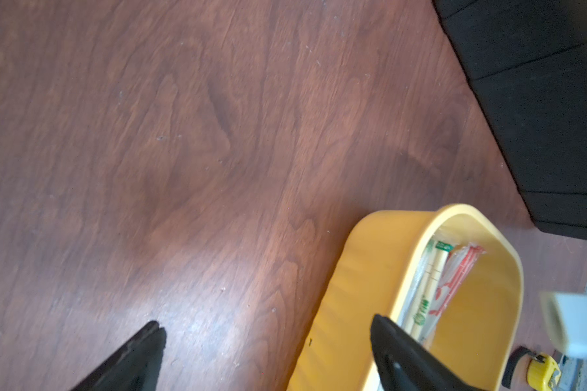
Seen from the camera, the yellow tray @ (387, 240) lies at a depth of 15 cm.
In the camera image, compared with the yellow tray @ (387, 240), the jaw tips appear lower.
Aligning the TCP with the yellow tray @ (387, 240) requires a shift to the right.
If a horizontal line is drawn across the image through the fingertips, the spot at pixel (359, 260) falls above it.
